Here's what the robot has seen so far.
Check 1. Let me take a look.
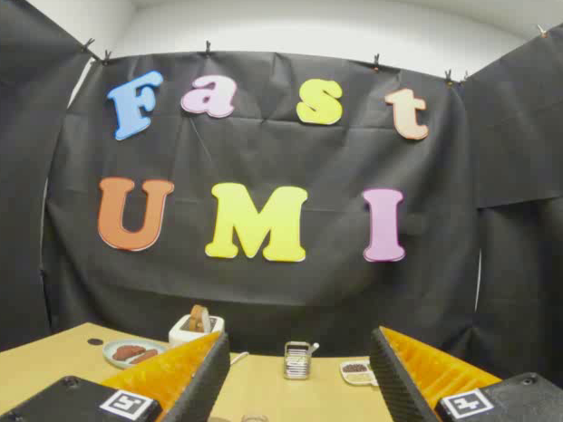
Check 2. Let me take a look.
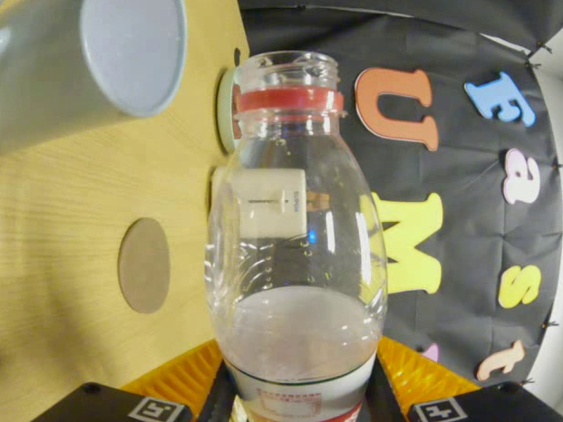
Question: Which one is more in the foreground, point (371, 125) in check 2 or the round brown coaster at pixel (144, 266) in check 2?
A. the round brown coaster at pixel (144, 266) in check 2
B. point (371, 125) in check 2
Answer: A

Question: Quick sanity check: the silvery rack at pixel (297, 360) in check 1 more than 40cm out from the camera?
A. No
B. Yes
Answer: B

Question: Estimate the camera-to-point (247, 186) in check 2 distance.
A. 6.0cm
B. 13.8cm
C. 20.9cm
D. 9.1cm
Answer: D

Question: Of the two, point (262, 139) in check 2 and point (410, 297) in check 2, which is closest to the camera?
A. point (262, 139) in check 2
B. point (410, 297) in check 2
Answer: A

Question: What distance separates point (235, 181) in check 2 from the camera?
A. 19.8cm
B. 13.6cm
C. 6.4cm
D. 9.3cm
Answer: D

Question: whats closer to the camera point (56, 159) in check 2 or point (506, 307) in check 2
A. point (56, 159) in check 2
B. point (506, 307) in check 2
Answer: A

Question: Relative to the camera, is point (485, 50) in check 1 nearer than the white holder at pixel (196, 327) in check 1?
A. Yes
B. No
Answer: B

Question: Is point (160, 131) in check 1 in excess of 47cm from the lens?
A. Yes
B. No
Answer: A

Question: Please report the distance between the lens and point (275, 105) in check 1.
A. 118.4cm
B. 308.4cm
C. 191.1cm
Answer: A

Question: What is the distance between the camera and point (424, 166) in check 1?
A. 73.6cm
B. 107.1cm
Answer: B

